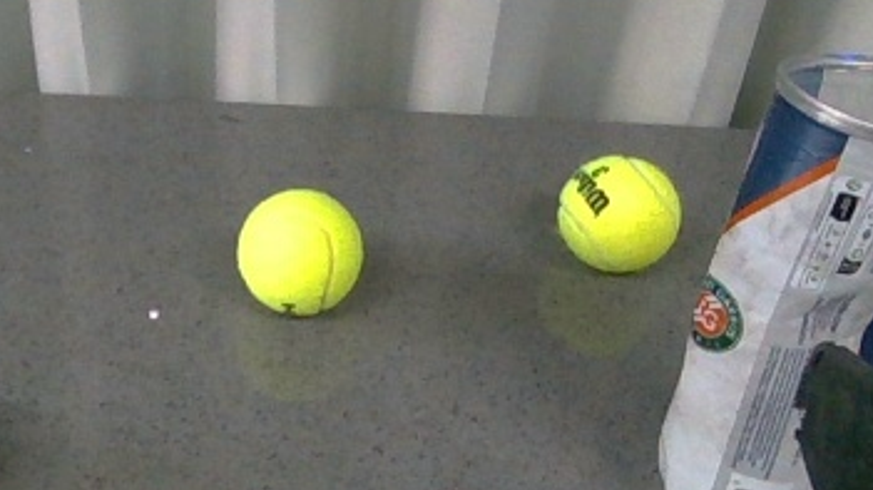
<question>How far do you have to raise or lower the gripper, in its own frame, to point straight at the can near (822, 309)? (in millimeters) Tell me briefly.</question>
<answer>You'd move 143 mm down.</answer>
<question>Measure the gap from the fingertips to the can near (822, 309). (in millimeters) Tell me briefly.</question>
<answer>The can near (822, 309) is 300 mm away.</answer>
